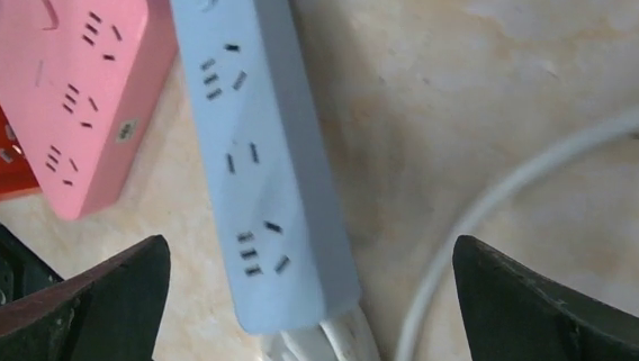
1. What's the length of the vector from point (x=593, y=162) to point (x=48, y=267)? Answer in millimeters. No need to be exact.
I'd say 378 millimeters.
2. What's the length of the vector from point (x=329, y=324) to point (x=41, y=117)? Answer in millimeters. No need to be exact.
I'd say 198 millimeters.
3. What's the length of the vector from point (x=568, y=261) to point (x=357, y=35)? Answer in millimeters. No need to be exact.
I'd say 117 millimeters.
